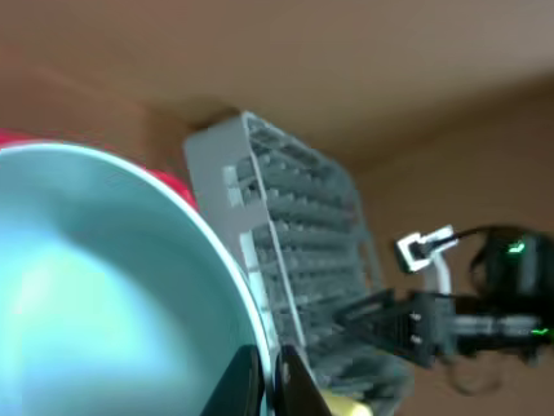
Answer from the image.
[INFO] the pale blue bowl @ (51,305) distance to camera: 13.7 cm
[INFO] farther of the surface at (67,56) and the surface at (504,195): the surface at (504,195)
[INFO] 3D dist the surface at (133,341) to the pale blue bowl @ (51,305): 3.2 cm
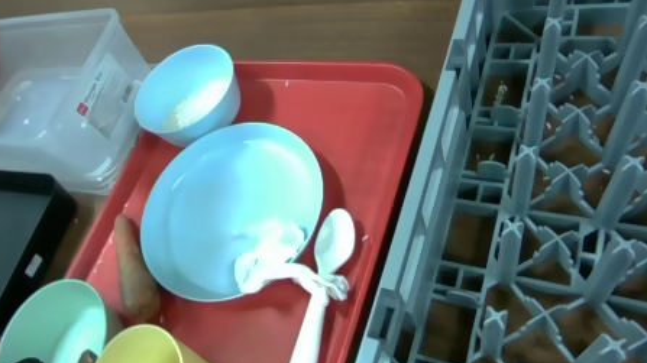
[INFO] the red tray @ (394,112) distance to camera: 45.5 cm
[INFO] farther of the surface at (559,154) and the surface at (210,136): the surface at (210,136)
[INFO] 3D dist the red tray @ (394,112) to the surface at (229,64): 17.7 cm
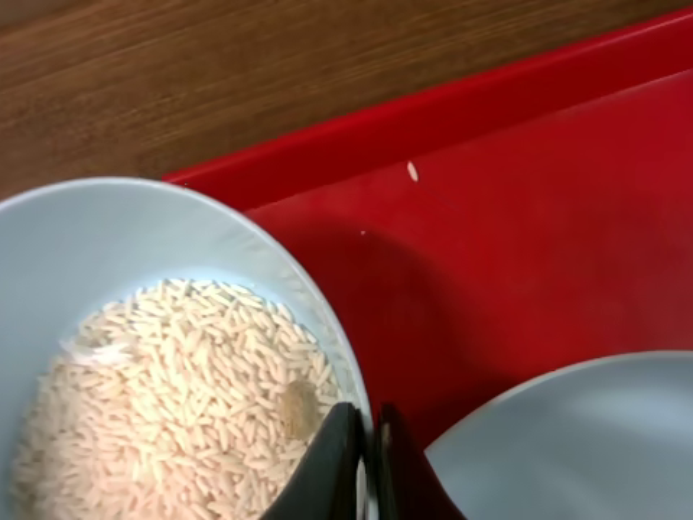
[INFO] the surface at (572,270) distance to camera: 14.1 cm
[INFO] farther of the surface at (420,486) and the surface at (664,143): the surface at (664,143)
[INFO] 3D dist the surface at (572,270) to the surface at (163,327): 12.4 cm
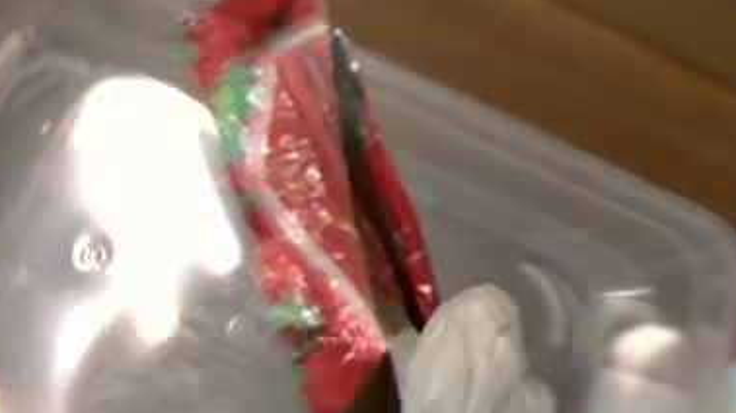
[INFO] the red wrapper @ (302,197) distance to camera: 9.7 cm
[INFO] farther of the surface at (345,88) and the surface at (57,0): the surface at (57,0)
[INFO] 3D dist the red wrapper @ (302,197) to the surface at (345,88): 1.8 cm
